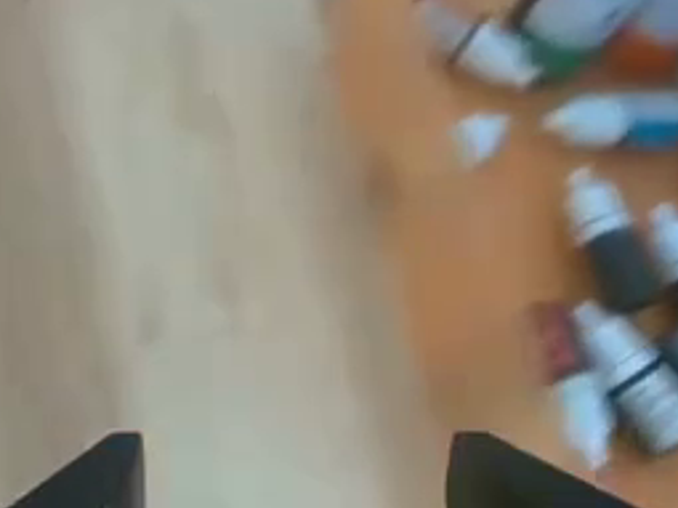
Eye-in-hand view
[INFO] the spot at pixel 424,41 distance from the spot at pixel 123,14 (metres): 0.104
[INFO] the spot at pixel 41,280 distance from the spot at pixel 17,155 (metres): 0.043
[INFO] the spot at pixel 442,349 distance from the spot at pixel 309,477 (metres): 0.057
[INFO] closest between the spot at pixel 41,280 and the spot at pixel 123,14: spot at pixel 41,280
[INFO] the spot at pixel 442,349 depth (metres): 0.263
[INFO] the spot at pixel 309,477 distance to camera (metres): 0.237
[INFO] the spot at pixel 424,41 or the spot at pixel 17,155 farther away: spot at pixel 424,41
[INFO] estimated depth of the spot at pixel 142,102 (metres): 0.279
